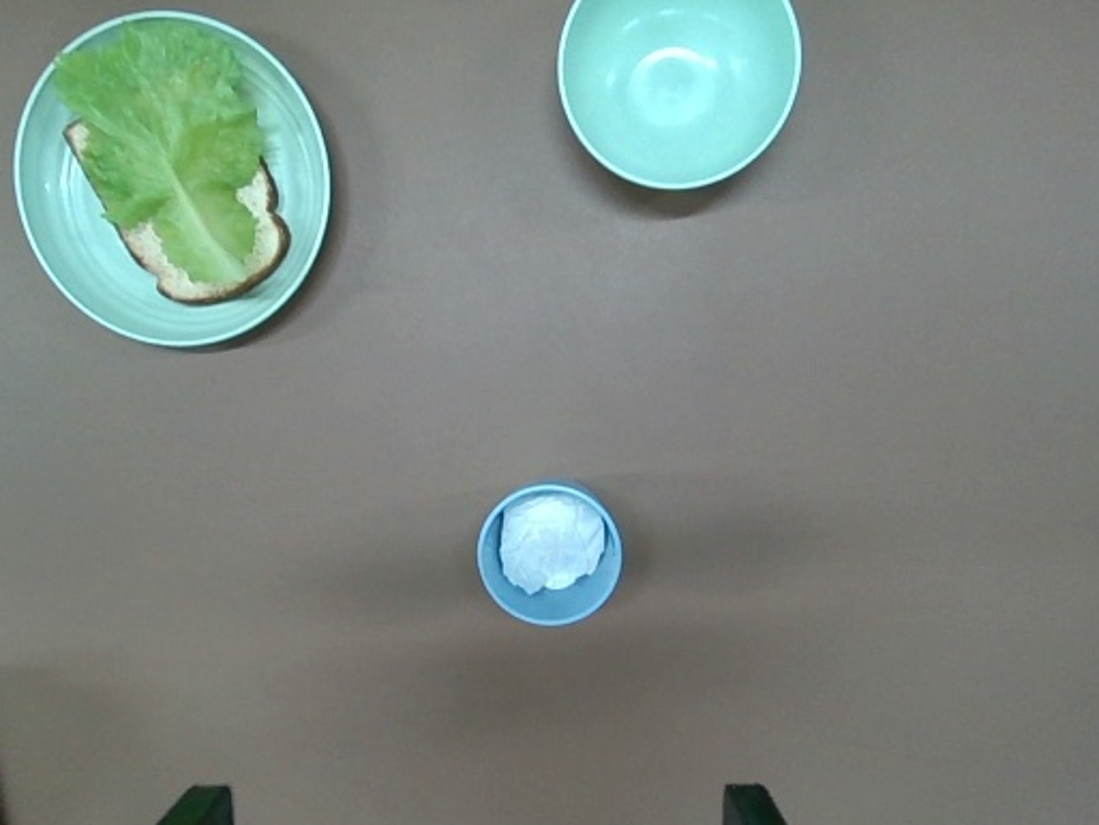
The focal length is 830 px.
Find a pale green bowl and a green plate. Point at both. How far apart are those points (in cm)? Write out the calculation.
Pale green bowl: pixel (682, 56), depth ≈ 50.3 cm
Green plate: pixel (82, 253), depth ≈ 53.3 cm
Gap in the image plane ≈ 39.8 cm
Depth gap = 53.3 − 50.3 = 3.0 cm
Total distance = √(gap in the image plane² + depth gap²) = √(39.8² + 3.0²) = 39.9 cm
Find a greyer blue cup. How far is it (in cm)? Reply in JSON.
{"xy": [581, 598], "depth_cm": 49.9}
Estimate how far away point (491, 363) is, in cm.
54.3
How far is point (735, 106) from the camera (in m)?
0.497
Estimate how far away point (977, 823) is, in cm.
57.3
